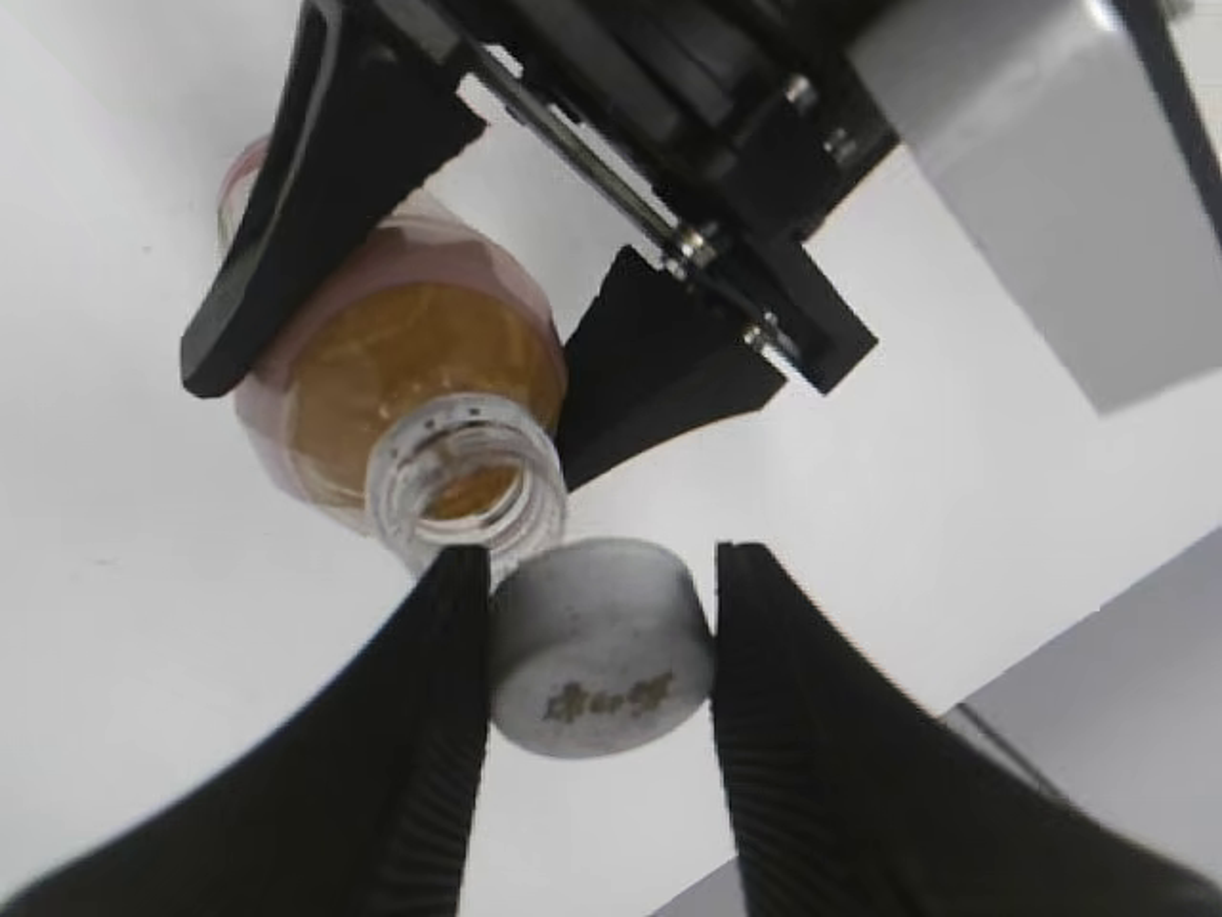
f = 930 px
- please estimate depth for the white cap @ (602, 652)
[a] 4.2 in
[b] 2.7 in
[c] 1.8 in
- [a] 4.2 in
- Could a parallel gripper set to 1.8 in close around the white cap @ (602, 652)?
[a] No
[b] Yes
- [b] Yes
